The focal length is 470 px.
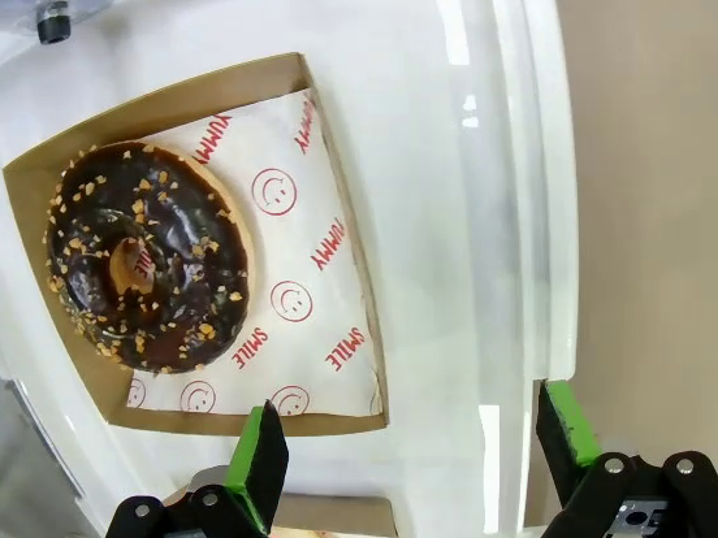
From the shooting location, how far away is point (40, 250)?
172 millimetres

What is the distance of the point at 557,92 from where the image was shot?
0.404 feet

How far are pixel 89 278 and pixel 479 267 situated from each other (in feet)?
0.491

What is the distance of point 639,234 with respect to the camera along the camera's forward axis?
160 mm

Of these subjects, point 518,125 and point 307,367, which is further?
point 307,367

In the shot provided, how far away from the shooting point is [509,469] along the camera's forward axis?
0.200 m

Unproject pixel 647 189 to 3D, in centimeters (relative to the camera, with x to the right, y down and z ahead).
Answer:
(10.9, -3.0, 15.3)

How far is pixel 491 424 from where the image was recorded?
19.8 centimetres

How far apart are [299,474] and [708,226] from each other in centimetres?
22.6

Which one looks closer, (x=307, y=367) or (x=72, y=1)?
(x=72, y=1)

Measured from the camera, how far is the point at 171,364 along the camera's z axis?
17.2 centimetres

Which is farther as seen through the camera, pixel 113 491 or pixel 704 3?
pixel 113 491

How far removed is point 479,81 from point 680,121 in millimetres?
81

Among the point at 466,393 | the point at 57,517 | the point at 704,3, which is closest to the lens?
the point at 704,3

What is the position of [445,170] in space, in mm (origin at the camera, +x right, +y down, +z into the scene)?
(30, -34, 160)

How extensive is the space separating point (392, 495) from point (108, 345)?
15.7 cm

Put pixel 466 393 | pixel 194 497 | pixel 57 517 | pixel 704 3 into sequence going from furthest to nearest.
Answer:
1. pixel 57 517
2. pixel 466 393
3. pixel 704 3
4. pixel 194 497

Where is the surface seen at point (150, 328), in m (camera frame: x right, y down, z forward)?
(-0.078, 0.022, 0.164)

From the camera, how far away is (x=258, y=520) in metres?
0.106

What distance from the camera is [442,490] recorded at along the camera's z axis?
0.221 meters

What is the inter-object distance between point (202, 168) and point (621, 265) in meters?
0.163

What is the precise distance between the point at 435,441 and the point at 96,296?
0.160 m

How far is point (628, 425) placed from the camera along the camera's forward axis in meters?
0.194
